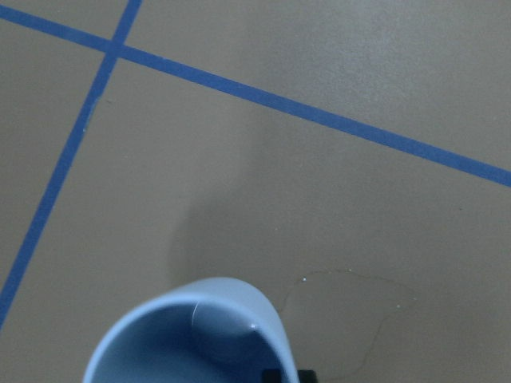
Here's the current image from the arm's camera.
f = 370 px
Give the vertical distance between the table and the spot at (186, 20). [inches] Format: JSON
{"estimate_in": 0.0}

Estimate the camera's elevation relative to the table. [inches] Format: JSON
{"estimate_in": 9.7}

